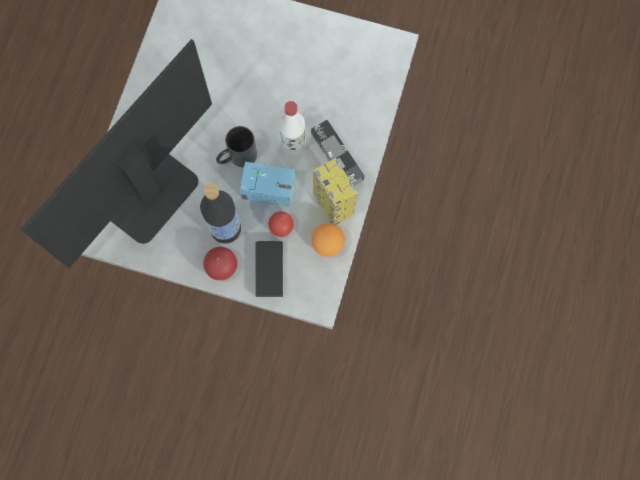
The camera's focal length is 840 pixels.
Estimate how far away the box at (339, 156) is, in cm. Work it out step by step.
Real span ≈ 17.8 cm
Edge pixels: (318, 125), (357, 183)
Span in pixels = √((357 − 318)² + (183 − 125)²) = 70 px
Distance from the camera = focal length × real span / span in pixels = 840 × 17.8 / 70 = 213.6 cm
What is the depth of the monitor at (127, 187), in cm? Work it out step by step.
Real span ≈ 51.4 cm
Edge pixels: (61, 261), (209, 96)
Span in pixels = √((209 − 61)² + (261 − 96)²) = 222 px
Distance from the camera = focal length × real span / span in pixels = 840 × 51.4 / 222 = 194.5 cm
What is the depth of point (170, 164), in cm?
209.4
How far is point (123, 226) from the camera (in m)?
2.05
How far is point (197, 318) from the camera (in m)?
2.94
